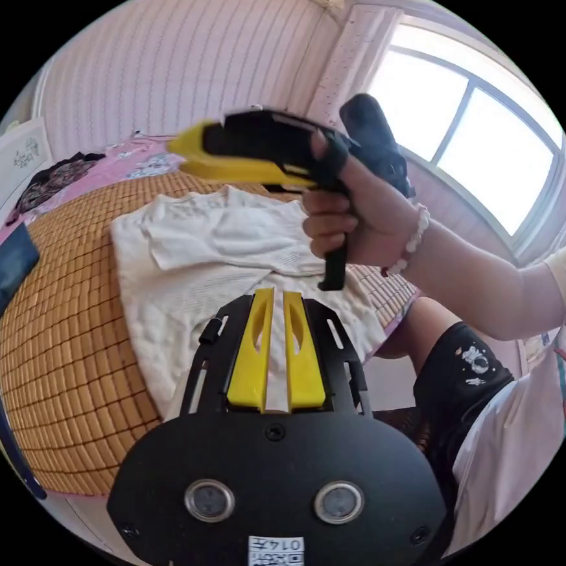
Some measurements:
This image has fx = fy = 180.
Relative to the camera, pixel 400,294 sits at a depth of 50.8 centimetres.
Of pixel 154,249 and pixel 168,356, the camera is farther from pixel 154,249.
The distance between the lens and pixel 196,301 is 30.7 centimetres.
